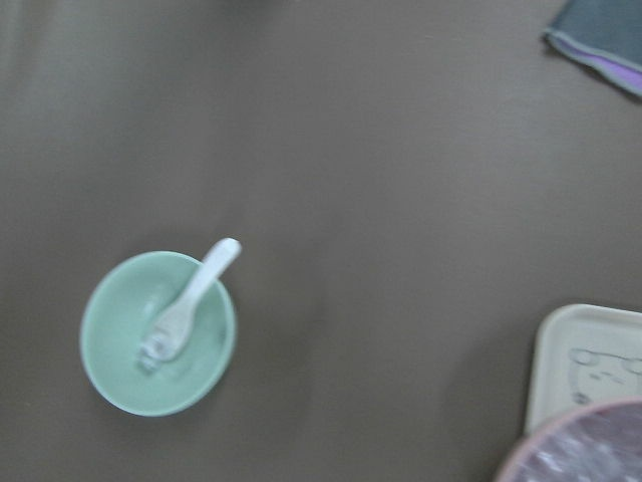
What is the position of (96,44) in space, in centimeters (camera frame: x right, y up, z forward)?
(-25.2, 21.8, 51.8)

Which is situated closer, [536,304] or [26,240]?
[536,304]

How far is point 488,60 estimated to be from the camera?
1.456ft

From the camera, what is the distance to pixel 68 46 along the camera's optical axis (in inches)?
20.59

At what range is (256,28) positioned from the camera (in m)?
0.489

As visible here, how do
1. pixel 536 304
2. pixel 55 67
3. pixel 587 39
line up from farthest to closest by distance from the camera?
pixel 55 67, pixel 587 39, pixel 536 304

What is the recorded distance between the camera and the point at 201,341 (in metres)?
0.417

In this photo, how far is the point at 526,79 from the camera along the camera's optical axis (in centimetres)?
43.5

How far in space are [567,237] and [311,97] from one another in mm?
272

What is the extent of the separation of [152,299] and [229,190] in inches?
5.07

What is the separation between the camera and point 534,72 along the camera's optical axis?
0.434 meters

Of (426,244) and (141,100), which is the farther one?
(141,100)

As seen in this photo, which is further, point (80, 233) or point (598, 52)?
point (80, 233)

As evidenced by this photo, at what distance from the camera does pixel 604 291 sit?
15.41 inches

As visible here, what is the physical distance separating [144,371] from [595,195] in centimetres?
43.1

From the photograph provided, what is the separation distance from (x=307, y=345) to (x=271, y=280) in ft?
0.228

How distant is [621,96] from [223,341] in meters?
0.418

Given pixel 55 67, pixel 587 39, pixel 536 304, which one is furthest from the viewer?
pixel 55 67

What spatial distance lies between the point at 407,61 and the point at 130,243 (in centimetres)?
33.0

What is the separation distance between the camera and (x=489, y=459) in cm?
38.3

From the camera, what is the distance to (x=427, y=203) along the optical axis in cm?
42.9

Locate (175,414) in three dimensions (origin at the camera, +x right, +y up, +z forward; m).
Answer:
(-0.136, -0.162, 0.430)

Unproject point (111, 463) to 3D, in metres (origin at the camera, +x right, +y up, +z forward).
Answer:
(-0.195, -0.208, 0.430)
